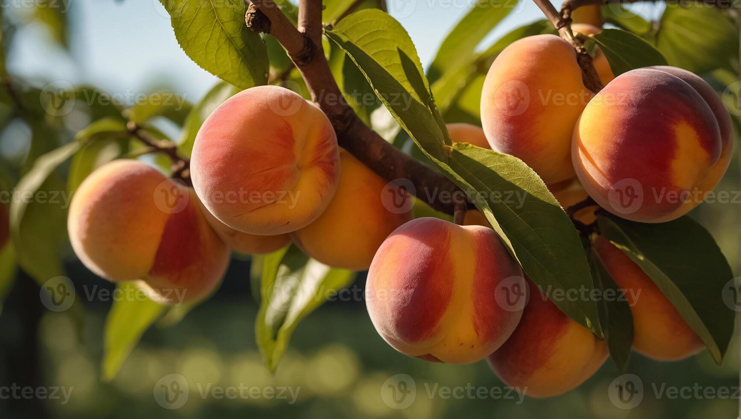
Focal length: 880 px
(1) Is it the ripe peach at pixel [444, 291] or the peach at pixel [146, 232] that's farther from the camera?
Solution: the peach
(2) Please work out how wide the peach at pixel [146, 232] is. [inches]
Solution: 2.3 inches
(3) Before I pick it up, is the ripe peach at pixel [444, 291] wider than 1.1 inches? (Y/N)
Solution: Y
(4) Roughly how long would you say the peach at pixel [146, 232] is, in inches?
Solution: 3.3 inches
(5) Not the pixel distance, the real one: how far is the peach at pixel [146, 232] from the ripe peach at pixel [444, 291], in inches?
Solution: 6.5 inches
